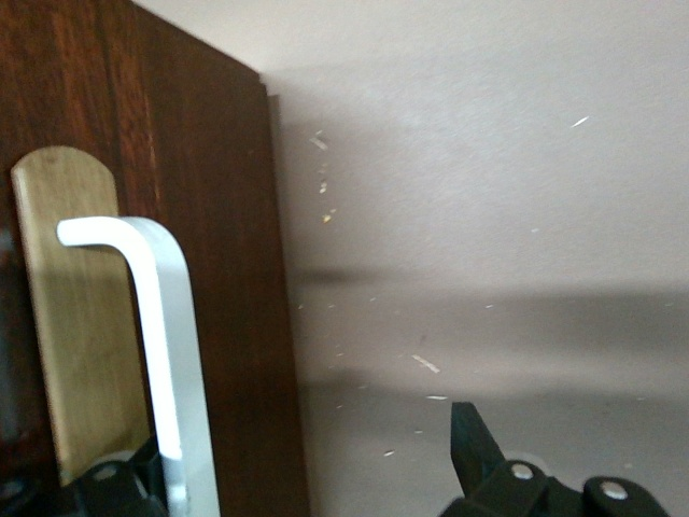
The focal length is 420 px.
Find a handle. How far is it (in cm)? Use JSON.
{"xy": [173, 357], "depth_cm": 11.5}
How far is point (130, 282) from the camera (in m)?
0.140
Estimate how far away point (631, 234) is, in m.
0.201
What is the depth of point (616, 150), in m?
0.199
